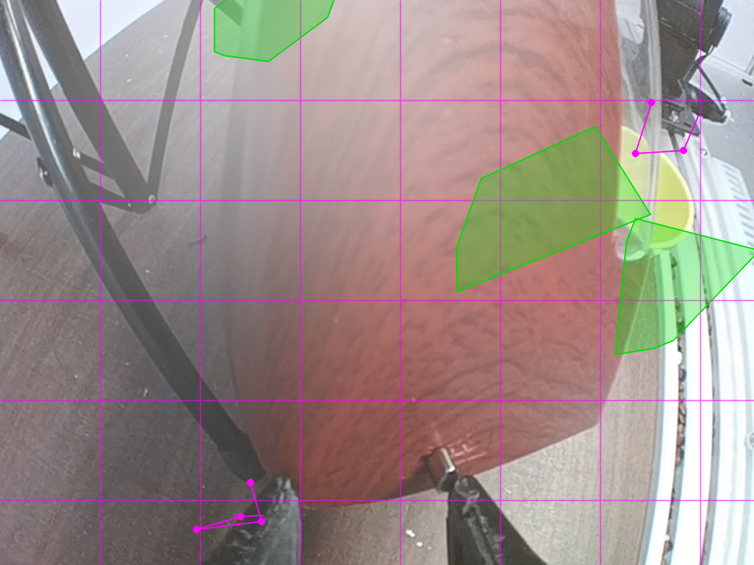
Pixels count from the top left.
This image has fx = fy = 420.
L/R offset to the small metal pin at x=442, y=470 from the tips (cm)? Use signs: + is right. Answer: 1.6
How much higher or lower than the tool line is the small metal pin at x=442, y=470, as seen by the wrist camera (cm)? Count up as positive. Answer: 0.9
